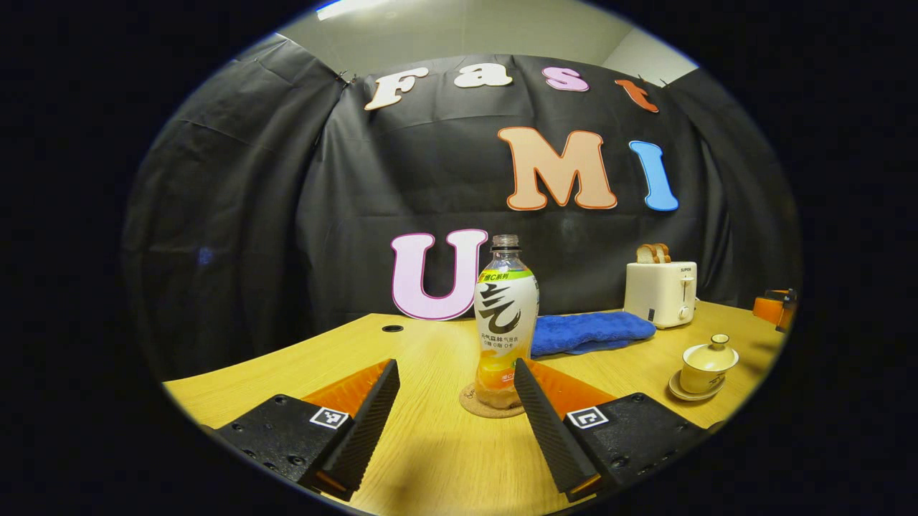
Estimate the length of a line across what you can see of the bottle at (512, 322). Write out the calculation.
Real size ~ 5.4 cm
Opposite edges: (476, 322), (535, 322)
Size in the image = 535 - 476 = 59 px
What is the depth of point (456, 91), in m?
0.648
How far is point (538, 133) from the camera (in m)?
0.592
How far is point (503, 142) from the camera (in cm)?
62.6
